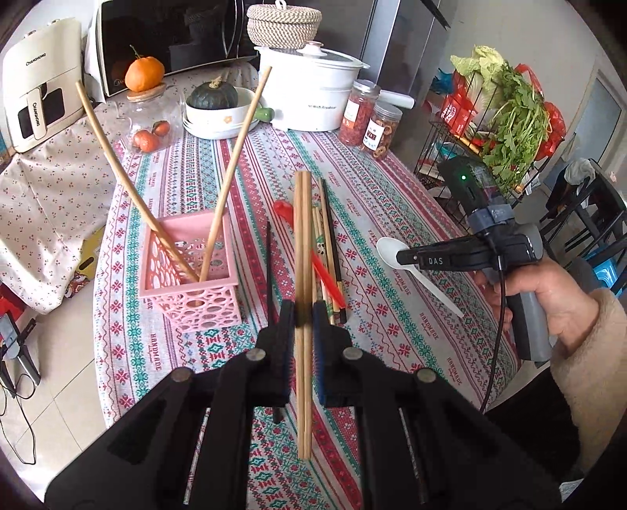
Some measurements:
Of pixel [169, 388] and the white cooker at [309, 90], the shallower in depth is pixel [169, 388].
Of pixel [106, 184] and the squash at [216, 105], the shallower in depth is the squash at [216, 105].
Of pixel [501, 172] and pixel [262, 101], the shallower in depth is pixel [501, 172].
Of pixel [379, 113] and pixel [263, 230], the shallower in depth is pixel [263, 230].
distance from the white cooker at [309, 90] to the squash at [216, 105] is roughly 17.9 centimetres
